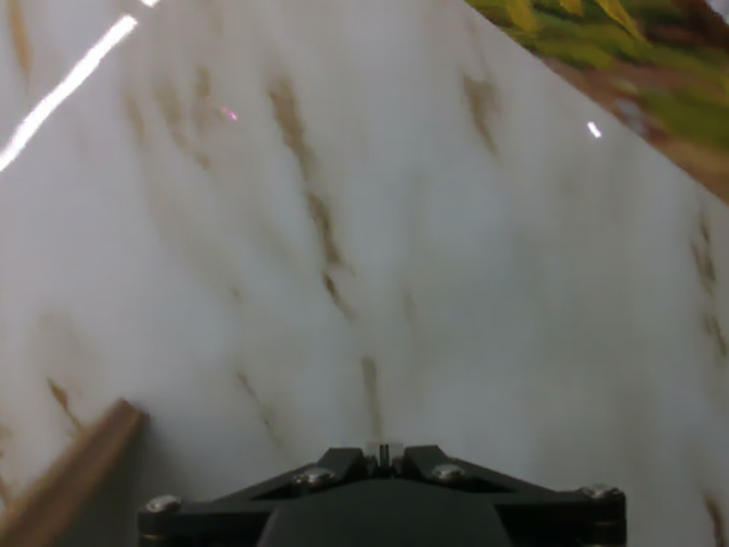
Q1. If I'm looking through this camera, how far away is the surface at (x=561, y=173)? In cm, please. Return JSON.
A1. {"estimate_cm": 32.9}

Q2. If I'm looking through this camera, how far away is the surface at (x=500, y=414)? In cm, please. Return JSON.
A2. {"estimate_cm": 32.8}

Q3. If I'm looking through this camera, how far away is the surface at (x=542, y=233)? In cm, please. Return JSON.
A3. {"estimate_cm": 32.9}

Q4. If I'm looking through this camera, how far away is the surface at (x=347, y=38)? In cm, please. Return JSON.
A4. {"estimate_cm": 34.2}

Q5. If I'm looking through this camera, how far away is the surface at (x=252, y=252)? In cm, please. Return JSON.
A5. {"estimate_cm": 34.3}

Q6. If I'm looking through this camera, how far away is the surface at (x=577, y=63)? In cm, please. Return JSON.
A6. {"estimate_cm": 33.0}

